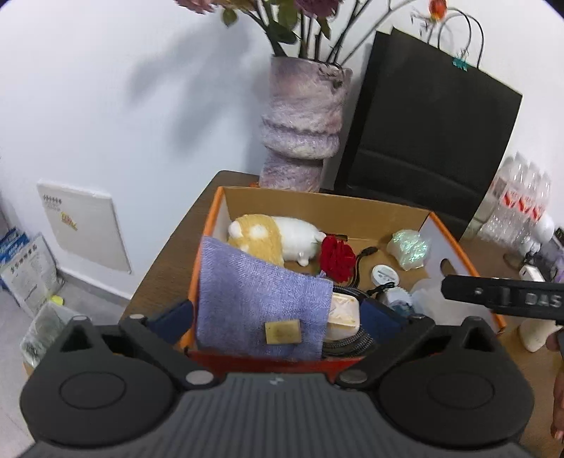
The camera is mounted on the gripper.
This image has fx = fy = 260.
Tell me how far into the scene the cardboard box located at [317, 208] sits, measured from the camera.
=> 353 mm.
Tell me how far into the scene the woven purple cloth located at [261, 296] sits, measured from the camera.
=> 239 mm.
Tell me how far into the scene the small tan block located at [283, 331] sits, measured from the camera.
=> 213 mm.
